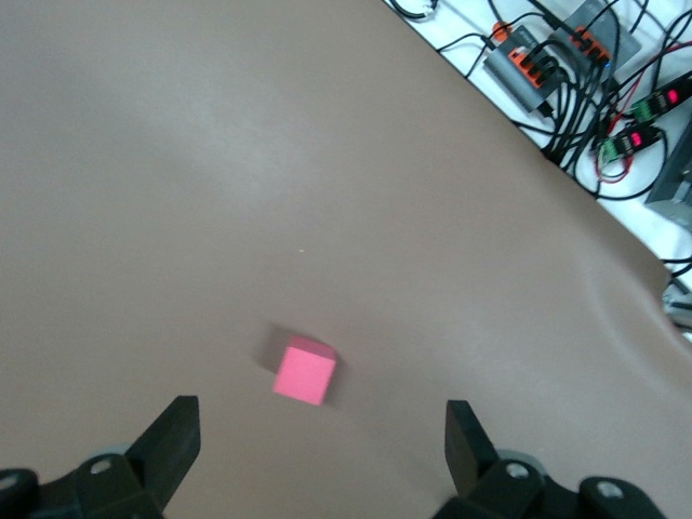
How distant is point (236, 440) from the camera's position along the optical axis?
568 mm

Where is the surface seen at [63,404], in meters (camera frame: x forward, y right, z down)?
(0.558, -0.385, 0.189)

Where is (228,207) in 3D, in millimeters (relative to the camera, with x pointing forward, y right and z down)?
(555, -160, -76)

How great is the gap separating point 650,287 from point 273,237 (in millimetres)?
521

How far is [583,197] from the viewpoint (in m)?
0.570

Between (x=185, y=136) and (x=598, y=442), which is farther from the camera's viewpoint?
(x=598, y=442)

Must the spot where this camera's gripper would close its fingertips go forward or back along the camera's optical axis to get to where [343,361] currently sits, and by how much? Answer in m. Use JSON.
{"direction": "forward", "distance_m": 0.404}

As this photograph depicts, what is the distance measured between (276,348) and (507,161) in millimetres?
402

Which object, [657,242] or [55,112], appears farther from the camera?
[657,242]

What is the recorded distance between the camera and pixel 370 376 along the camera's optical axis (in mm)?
571

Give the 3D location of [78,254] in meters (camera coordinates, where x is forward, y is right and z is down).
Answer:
(0.550, -0.359, -0.013)

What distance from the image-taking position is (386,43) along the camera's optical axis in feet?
1.814

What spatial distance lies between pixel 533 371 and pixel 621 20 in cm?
49.2

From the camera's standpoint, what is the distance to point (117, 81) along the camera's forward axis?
21.36 inches

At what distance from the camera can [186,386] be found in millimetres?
563

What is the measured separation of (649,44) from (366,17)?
1.265 feet

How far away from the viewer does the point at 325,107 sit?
0.553m

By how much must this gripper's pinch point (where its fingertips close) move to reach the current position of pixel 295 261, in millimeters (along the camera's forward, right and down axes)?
(396, -61, -66)

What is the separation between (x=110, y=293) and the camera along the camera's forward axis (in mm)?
554

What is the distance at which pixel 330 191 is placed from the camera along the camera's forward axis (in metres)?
0.558

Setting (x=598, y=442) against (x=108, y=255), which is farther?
(x=598, y=442)

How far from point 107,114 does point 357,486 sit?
1.974 feet

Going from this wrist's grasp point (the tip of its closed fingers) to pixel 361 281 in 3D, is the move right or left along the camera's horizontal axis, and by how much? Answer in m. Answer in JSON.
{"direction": "right", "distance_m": 0.027}

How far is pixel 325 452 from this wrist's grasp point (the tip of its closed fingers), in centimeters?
45.4

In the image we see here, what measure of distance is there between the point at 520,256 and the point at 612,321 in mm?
160
